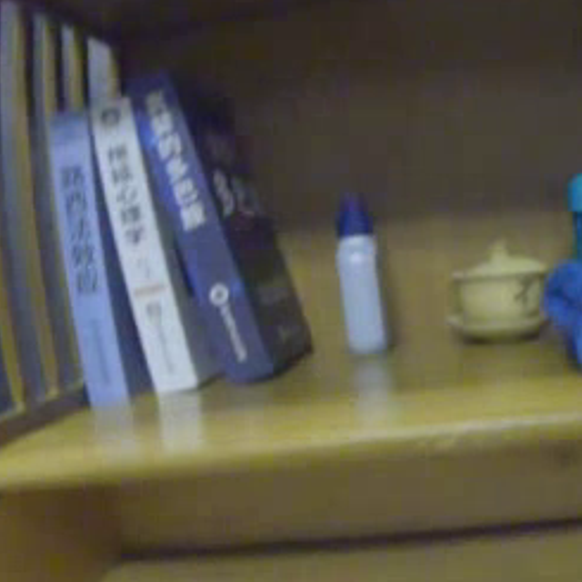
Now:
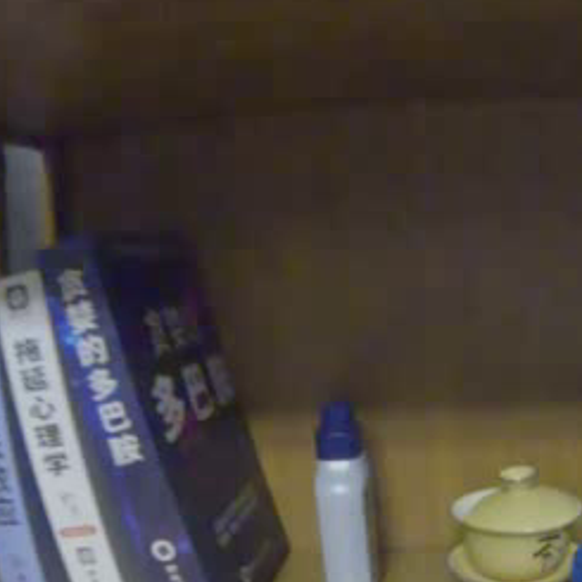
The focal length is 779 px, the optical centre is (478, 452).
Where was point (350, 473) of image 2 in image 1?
[364, 247]
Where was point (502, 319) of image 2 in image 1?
[477, 147]
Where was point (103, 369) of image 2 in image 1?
[178, 158]
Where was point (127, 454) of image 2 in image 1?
[194, 219]
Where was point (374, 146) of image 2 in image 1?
[370, 27]
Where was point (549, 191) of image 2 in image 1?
[507, 52]
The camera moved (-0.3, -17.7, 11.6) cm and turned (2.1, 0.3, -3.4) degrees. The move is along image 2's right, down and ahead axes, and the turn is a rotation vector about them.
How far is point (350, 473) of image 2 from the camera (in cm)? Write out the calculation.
In image 1: (364, 247)
Lens distortion: too large to triangulate
Estimated depth: about 46.2 cm
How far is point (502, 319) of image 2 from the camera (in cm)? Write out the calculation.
In image 1: (477, 147)
Lens distortion: too large to triangulate
Estimated depth: about 52.6 cm
